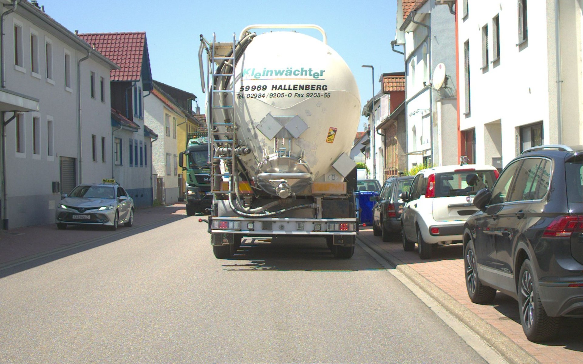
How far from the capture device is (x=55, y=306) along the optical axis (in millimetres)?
12153

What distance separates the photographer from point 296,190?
1577 cm

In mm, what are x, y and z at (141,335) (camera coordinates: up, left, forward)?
(-1428, 1350, 9493)

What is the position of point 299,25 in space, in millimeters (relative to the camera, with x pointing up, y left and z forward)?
(2399, -157, 16463)

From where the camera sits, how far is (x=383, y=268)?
16.6 meters

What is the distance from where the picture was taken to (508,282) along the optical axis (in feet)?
31.6

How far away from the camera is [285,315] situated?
1102 cm

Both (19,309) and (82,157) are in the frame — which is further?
(82,157)

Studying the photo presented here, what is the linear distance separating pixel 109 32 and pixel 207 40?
4382 centimetres

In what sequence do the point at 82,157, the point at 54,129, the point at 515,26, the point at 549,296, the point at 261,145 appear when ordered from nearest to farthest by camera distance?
the point at 549,296 < the point at 261,145 < the point at 515,26 < the point at 54,129 < the point at 82,157

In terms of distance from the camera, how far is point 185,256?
19527mm

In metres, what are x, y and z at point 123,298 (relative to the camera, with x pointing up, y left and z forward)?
(-1.47, 2.04, 12.81)

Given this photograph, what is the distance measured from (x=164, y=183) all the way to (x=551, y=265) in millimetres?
60240

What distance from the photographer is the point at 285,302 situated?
39.5 feet

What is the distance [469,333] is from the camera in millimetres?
9802

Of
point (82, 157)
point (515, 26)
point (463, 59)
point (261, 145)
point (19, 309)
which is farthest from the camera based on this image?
point (82, 157)

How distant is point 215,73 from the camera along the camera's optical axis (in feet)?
52.6

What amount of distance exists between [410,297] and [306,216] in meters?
3.84

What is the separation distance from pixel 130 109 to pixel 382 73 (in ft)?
50.8

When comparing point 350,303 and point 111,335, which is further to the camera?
point 350,303

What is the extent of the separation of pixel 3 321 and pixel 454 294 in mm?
5218

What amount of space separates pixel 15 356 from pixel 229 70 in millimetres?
8227

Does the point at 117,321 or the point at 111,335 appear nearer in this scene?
the point at 111,335
